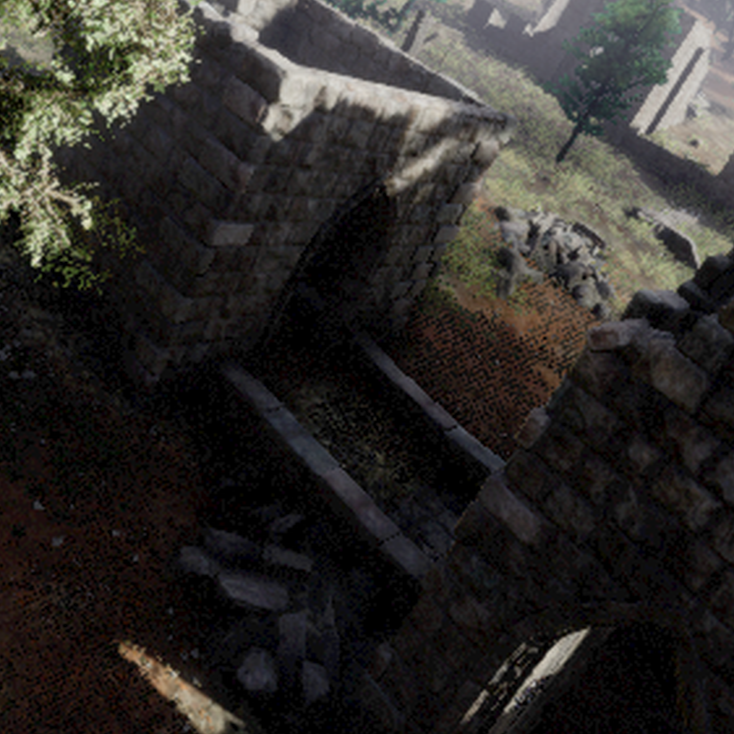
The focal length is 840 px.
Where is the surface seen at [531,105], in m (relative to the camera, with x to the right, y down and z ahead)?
(7.54, -12.12, 36.95)

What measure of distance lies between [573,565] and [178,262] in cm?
619

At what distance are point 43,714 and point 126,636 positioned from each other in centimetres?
121

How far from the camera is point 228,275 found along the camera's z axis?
11437mm

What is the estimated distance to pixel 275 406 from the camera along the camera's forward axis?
12211mm

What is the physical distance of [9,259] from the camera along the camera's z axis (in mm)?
12594

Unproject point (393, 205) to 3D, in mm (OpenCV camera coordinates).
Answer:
(414, -2655, 13086)

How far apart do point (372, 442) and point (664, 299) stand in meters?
6.34

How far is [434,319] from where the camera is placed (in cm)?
1784

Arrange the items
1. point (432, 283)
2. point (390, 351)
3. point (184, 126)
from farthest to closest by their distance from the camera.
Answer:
point (432, 283)
point (390, 351)
point (184, 126)

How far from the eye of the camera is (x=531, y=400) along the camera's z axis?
17794 millimetres

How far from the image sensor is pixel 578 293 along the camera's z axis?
2285cm

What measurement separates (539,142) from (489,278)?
15172 mm

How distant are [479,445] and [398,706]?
16.9 feet

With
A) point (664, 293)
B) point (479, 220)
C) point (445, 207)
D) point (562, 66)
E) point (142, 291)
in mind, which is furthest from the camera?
point (562, 66)

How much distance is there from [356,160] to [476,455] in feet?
16.9

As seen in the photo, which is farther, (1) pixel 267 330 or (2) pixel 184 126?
(1) pixel 267 330

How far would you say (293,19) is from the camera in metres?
16.4

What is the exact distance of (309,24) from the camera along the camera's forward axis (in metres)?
16.2

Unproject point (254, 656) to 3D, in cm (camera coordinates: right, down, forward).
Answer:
(-125, 309, 988)

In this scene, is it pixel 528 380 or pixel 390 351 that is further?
pixel 528 380

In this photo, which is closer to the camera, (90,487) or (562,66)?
(90,487)

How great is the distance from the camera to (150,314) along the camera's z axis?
38.0ft
